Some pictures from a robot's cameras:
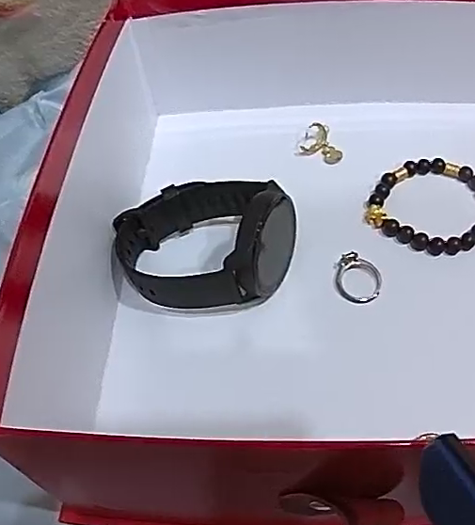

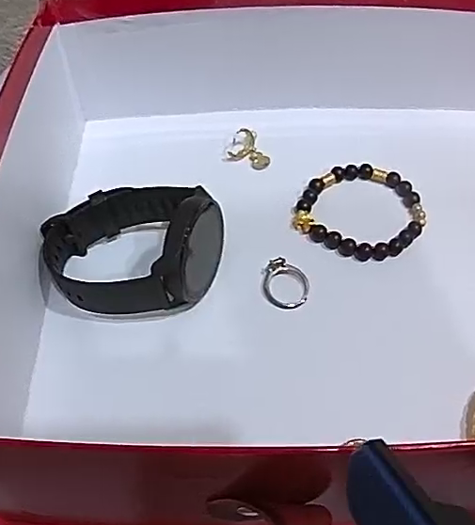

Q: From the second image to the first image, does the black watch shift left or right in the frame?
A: right
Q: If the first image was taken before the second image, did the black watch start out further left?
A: no
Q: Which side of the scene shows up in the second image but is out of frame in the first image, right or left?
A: right
